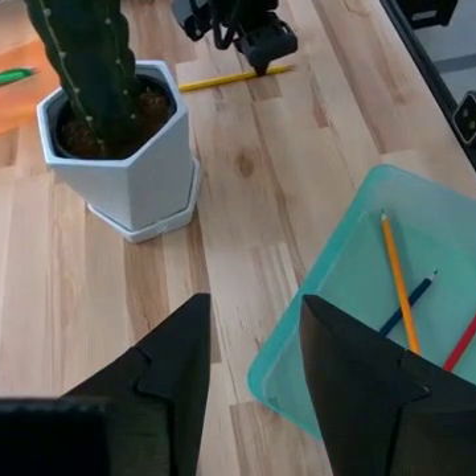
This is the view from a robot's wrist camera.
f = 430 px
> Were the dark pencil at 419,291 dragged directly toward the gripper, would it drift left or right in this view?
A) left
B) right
A)
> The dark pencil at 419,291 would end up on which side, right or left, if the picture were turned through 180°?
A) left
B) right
A)
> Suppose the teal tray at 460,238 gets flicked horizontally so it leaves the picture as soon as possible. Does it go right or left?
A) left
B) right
B)
